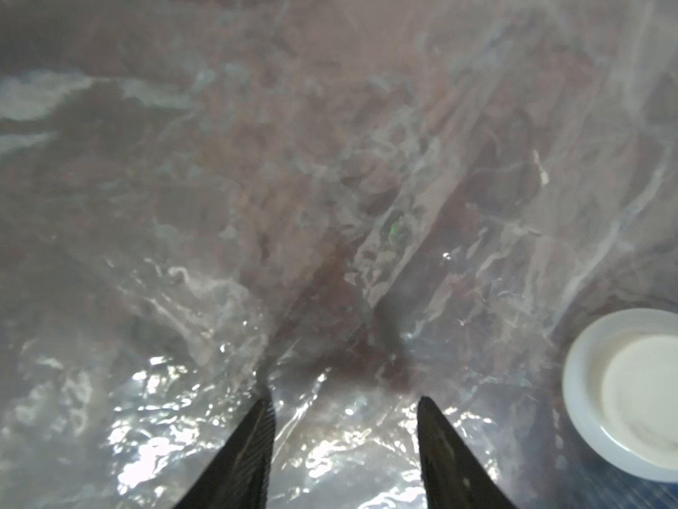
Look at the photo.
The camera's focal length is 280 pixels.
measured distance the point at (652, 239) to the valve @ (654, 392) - 2.0 inches
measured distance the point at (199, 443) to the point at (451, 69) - 5.5 inches
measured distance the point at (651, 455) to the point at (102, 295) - 7.3 inches
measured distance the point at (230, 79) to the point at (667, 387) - 6.6 inches
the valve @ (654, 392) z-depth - 3.7 inches
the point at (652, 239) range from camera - 4.1 inches
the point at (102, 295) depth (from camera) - 3.4 inches
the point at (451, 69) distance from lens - 3.4 inches
